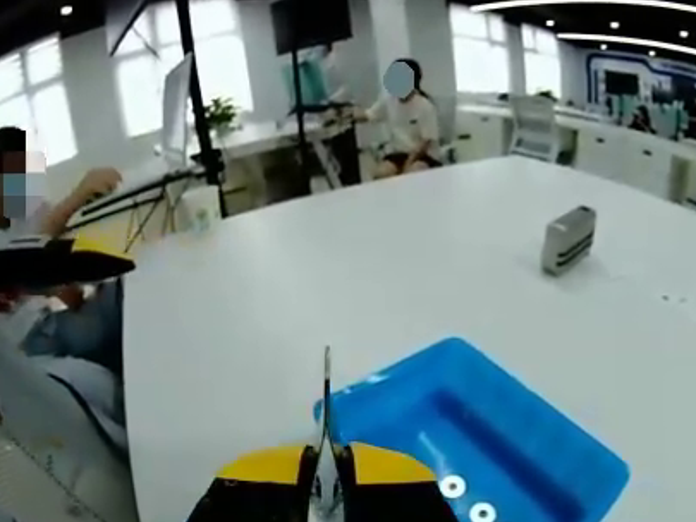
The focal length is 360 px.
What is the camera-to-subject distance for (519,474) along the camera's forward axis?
0.191 m

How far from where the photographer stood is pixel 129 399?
0.275 meters

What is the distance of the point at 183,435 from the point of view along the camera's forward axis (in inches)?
9.60

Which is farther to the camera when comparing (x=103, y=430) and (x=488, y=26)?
(x=488, y=26)

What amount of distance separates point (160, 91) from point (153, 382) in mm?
4040

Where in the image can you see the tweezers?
[327,409]

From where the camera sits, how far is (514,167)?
94.5 cm

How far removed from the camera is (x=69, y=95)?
2742mm

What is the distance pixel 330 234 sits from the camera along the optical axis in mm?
588

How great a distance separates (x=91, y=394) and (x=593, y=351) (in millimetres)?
693

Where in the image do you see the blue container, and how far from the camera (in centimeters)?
(396, 376), 23.6 centimeters

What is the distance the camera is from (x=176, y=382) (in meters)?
0.300

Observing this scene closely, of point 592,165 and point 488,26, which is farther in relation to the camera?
point 488,26

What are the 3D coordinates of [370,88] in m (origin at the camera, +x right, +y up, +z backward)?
(0.317, 2.251, -4.347)

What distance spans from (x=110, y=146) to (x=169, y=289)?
3834 millimetres

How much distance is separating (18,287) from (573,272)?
1.906 feet

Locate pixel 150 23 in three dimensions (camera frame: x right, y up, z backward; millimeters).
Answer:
(-2122, 2674, -2928)

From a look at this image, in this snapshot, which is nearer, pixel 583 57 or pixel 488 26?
pixel 488 26

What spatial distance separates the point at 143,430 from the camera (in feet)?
0.802
